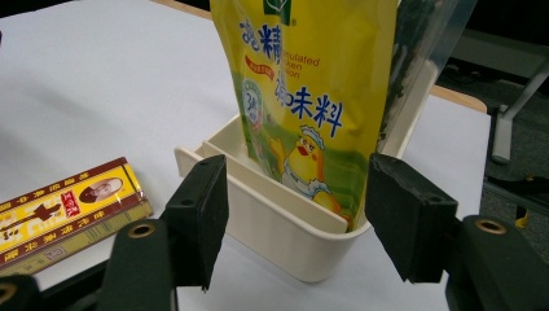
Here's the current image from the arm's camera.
true distance the spot at pixel (325, 237) to the spot at pixel (184, 209) (mm) ... 92
the spot at pixel (157, 158) vs the spot at pixel (250, 123) depth delta (mm) ... 61
the spot at pixel (325, 237) distance to camera (mm) ... 142
Distance (the spot at pixel (527, 171), the spot at pixel (347, 296)) (mm) ... 1545
distance camera to the spot at pixel (31, 250) (mm) ... 192
foreground pick, the spot at pixel (347, 296) vs the spot at pixel (184, 209) ... spot at pixel (184, 209)
